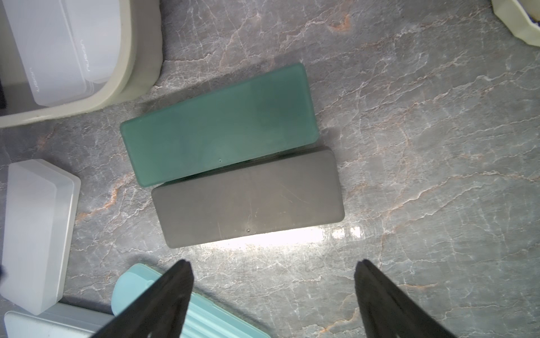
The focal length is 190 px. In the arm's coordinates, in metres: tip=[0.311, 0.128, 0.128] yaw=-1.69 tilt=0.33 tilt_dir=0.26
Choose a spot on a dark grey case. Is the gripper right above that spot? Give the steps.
Dark grey case: pixel (283, 194)
Where the gripper would land: (283, 207)
Gap right in the picture ≈ 0.001 m
Gap up in the picture ≈ 0.012 m
Picture right, in the arm's axes = (cos(yaw), sin(yaw)) = (cos(-1.69), sin(-1.69)) = (-0.119, -0.993)
Picture up, in the arm's axes = (-sin(yaw), cos(yaw)) = (0.993, -0.119)
Move = gap right × picture right + gap up × picture up = 0.001 × (-0.119, -0.993) + 0.012 × (0.993, -0.119) = (0.012, -0.002) m
Goal = tip + move = (0.311, 0.128) + (0.012, -0.002) = (0.323, 0.126) m
Length of the move = √(0.012² + (-0.002)²) = 0.012 m
Lined up (within 0.02 m)? 0.012 < 0.02, so yes
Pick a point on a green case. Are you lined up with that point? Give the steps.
Green case: pixel (252, 120)
Where the gripper would land: (283, 207)
Gap right in the picture ≈ -0.029 m
Gap up in the picture ≈ 0.076 m
Picture right, in the arm's axes = (cos(yaw), sin(yaw)) = (cos(-1.69), sin(-1.69)) = (-0.119, -0.993)
Picture up, in the arm's axes = (-sin(yaw), cos(yaw)) = (0.993, -0.119)
Move = gap right × picture right + gap up × picture up = -0.029 × (-0.119, -0.993) + 0.076 × (0.993, -0.119) = (0.079, 0.020) m
Goal = tip + move = (0.311, 0.128) + (0.079, 0.020) = (0.390, 0.148) m
Length of the move = √(0.079² + 0.020²) = 0.081 m
Lined up (within 0.02 m)? 0.081 ≥ 0.02, so no
